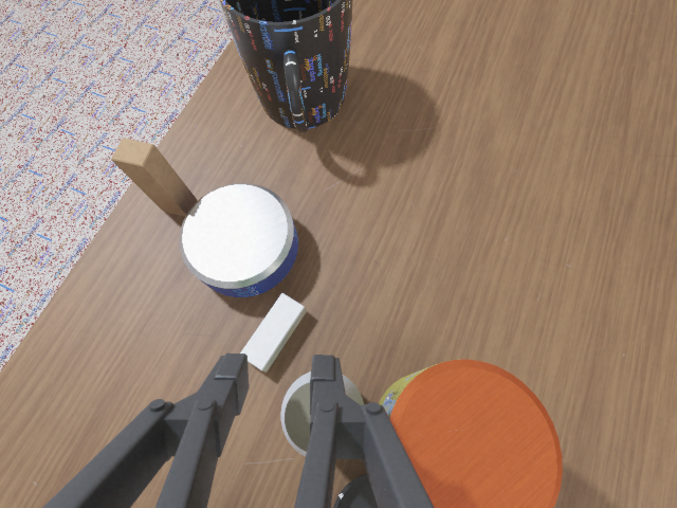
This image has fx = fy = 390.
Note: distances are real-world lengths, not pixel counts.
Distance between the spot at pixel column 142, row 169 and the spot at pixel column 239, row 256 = 0.086 m
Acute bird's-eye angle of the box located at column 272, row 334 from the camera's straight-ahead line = 37°
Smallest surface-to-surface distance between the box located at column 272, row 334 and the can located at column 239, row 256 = 0.011 m
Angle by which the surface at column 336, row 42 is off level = 88°
